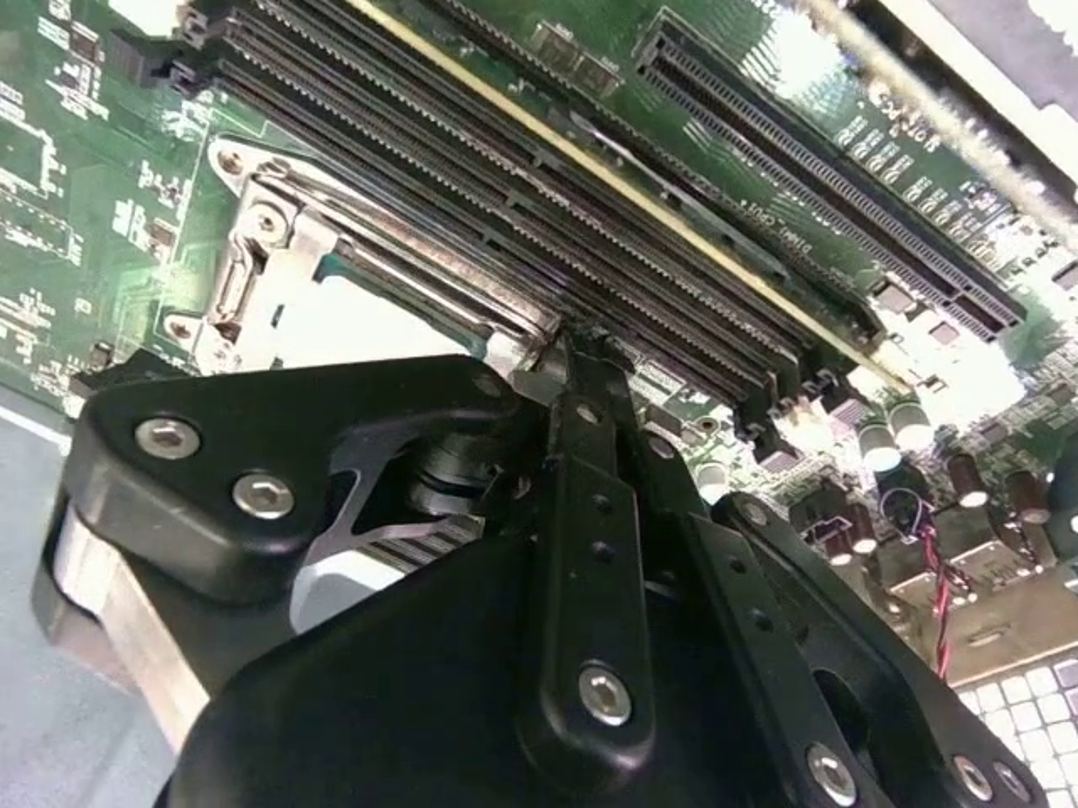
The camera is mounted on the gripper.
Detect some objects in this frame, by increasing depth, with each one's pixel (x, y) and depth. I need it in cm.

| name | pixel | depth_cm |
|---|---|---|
| green motherboard | [115, 217] | 15.6 |
| red and black wire | [922, 527] | 15.7 |
| black capacitor | [1026, 494] | 16.1 |
| black capacitor | [962, 470] | 16.1 |
| black capacitor | [863, 536] | 17.3 |
| black capacitor | [837, 549] | 17.8 |

